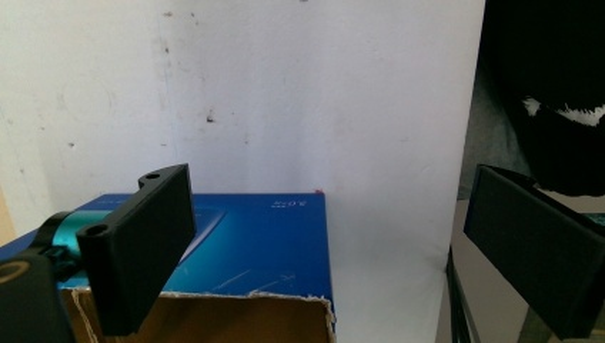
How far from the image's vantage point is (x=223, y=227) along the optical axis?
261 millimetres

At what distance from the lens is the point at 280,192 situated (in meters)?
0.336

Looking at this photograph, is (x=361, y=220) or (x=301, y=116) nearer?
(x=301, y=116)

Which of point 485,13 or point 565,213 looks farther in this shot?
point 485,13

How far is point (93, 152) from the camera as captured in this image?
1.088 feet

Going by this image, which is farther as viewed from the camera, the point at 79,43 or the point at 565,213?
the point at 79,43

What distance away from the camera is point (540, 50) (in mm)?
330

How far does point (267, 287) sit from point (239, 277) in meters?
0.022

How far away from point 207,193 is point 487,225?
29.3 centimetres

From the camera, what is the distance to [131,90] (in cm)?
31.0

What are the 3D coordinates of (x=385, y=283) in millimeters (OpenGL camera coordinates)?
(99, -133, -368)

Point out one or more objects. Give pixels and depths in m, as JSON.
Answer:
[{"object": "box", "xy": [257, 242], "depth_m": 0.238}]

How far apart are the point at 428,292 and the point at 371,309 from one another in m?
0.072

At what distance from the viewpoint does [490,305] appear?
3.935 feet

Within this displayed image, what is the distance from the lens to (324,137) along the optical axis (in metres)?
0.317

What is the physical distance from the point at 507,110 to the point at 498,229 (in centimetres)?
37.3

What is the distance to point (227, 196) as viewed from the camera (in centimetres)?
33.1

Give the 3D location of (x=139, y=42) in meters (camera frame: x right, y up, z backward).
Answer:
(-0.157, 0.124, -0.296)
